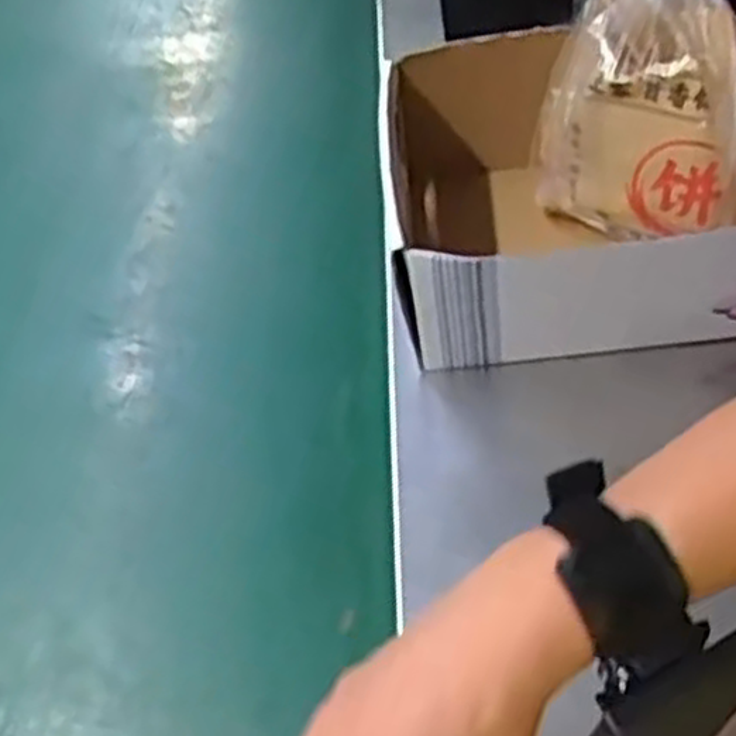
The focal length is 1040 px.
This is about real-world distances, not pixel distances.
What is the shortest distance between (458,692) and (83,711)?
0.227 metres

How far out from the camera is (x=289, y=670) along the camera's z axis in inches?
18.79

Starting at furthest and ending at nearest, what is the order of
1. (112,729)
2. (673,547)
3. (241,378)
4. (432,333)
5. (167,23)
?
(167,23) > (241,378) > (432,333) > (112,729) > (673,547)

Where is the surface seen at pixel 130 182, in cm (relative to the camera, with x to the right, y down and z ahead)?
(-16.5, -13.0, 76.4)

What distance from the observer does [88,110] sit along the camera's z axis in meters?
0.831

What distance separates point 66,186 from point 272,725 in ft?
1.475

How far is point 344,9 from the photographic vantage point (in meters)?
0.886

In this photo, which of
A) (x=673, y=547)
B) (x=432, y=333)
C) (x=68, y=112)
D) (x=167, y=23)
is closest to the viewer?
(x=673, y=547)

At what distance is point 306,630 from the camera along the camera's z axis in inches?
19.26

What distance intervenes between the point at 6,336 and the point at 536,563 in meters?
0.448

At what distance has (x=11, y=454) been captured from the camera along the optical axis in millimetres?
604

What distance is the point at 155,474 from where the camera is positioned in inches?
22.38

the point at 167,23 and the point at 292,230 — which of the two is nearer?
the point at 292,230

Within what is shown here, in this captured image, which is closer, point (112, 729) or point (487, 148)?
point (112, 729)

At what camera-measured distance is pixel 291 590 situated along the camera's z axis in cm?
50.0

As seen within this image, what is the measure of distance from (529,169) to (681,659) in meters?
0.401

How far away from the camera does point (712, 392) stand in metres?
0.567

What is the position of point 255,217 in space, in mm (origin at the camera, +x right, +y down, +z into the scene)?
(-72, -97, 697)

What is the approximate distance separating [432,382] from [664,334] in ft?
0.422

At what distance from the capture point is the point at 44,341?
66.4cm

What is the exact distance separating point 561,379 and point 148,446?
0.755 ft

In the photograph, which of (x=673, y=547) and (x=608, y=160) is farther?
(x=608, y=160)

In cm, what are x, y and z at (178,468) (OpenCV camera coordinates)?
(-10.0, 5.4, 56.7)
